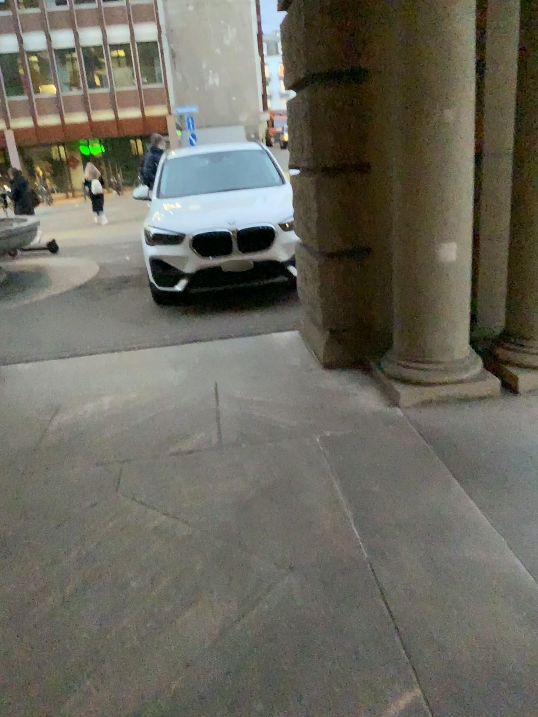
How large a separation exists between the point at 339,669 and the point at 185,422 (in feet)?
6.05

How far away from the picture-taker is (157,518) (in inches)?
97.3

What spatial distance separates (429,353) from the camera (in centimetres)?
340

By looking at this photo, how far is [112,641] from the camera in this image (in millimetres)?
1866

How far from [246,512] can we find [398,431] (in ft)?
3.22

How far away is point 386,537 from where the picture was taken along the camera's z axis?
7.36ft

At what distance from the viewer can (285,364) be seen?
13.4 ft

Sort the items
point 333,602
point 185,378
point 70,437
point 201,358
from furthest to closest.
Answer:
point 201,358, point 185,378, point 70,437, point 333,602

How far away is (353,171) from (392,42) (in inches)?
28.5

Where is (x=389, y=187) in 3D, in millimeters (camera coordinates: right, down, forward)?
(701, -939, 3439)

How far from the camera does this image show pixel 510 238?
11.5 feet

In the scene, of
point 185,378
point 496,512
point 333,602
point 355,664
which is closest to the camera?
point 355,664

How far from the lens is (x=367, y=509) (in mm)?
2422

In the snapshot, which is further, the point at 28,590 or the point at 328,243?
the point at 328,243

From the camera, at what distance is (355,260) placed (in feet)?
12.6

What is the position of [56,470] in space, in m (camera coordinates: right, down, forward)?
(-1.04, 0.59, 2.93)

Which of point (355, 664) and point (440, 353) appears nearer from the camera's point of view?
point (355, 664)

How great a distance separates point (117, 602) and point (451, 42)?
285cm

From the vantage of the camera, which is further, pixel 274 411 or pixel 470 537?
pixel 274 411

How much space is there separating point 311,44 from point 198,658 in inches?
128

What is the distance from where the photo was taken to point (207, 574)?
2.13 m

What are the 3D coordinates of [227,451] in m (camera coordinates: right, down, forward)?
(-0.20, 0.50, 2.98)

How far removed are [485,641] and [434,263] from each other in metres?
2.00
